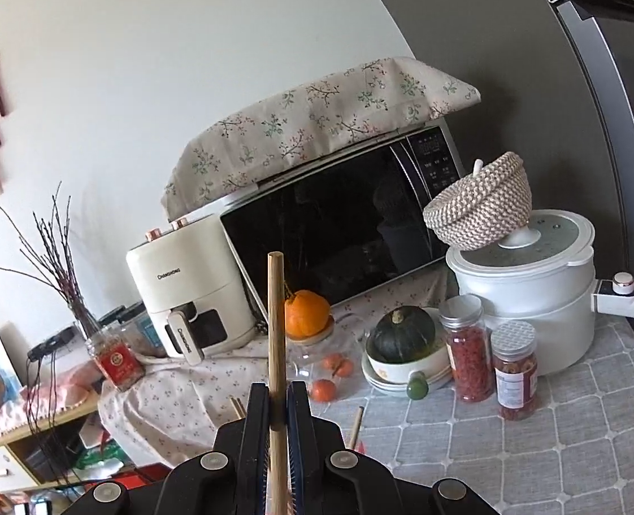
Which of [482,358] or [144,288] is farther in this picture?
[144,288]

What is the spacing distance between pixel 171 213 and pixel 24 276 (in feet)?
2.73

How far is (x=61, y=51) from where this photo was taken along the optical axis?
74.7cm

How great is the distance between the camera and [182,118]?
85.7cm

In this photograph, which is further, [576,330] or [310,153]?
[310,153]

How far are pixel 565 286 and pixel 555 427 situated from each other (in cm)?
17.2

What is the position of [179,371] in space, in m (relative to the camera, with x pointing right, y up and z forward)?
(-0.299, -0.246, 0.690)

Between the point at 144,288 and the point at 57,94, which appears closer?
the point at 144,288

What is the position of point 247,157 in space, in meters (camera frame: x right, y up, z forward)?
(-0.112, 0.168, 0.556)

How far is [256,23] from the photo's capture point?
2.686ft

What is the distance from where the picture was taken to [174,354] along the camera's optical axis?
0.71 m

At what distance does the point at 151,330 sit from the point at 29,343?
0.65 meters

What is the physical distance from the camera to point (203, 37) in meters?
0.81

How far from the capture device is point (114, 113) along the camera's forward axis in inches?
32.47

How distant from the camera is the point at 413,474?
0.36m

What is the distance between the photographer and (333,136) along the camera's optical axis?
0.58m

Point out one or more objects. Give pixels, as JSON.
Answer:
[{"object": "wooden stick", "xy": [276, 358]}]

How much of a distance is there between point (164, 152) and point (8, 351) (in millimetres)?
979
